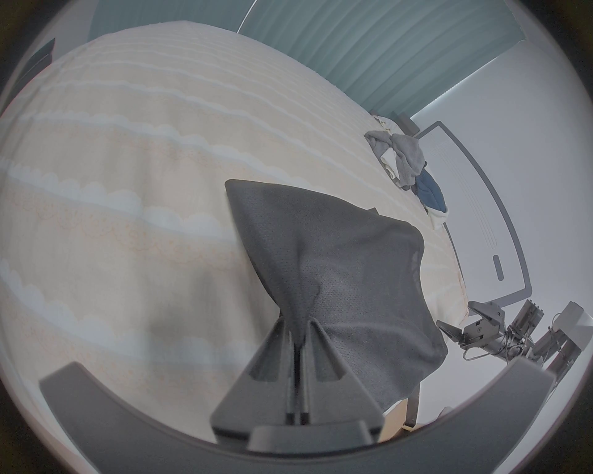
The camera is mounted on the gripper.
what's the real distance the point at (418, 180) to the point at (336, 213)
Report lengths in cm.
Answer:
66.1 centimetres
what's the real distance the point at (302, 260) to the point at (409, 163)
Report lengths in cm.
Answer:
48.2 centimetres
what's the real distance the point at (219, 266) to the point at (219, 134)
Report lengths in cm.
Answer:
12.6 centimetres
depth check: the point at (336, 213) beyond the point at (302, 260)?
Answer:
yes
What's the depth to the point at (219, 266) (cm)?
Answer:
9.2 centimetres
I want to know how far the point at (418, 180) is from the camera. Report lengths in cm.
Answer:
55.2 centimetres
